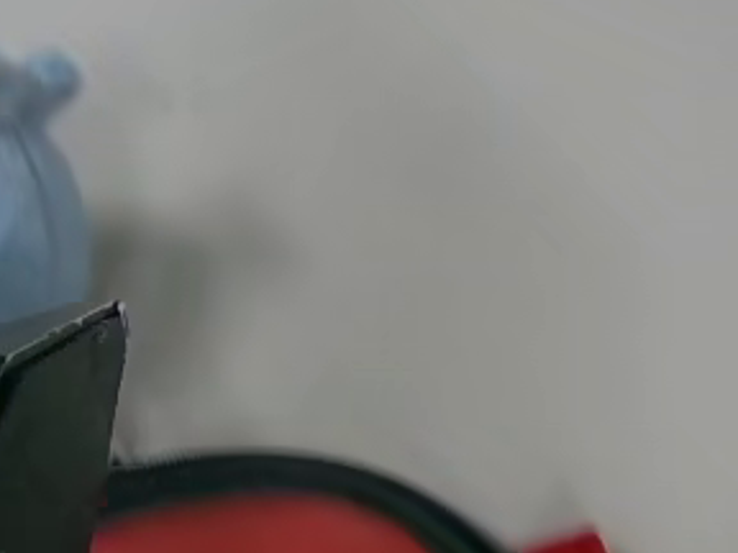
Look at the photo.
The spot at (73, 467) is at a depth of 8.8 cm.
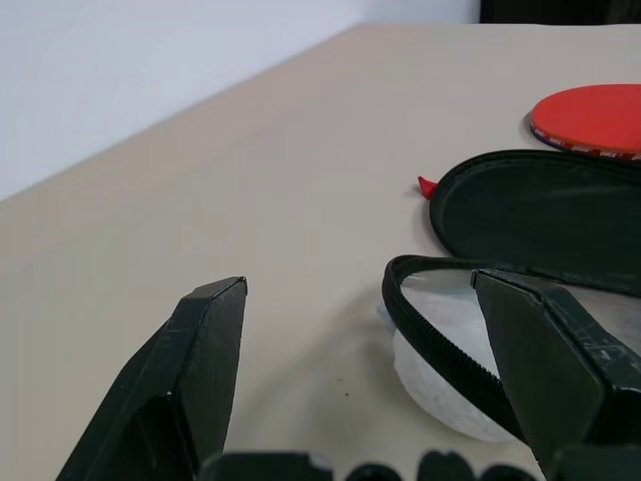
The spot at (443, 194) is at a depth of 32.2 cm.
